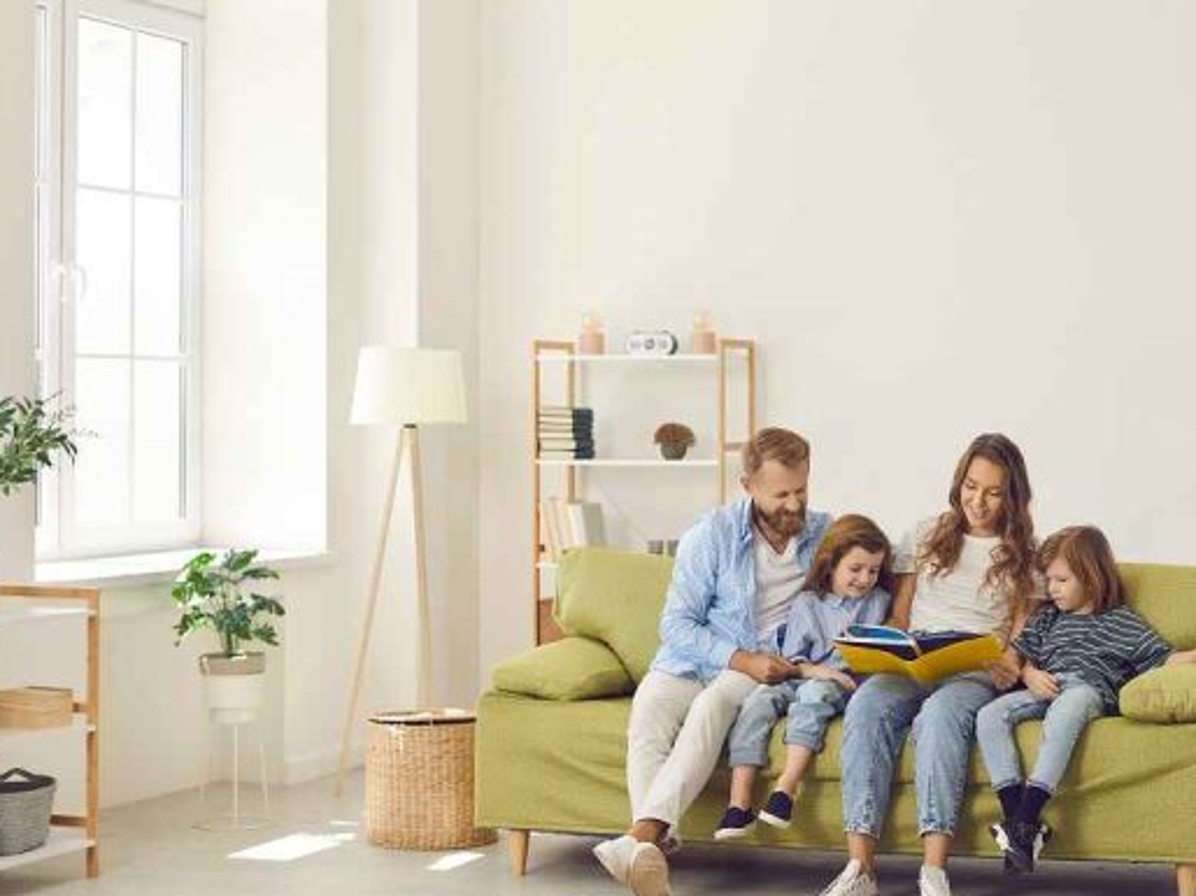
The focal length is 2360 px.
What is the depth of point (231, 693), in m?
6.430
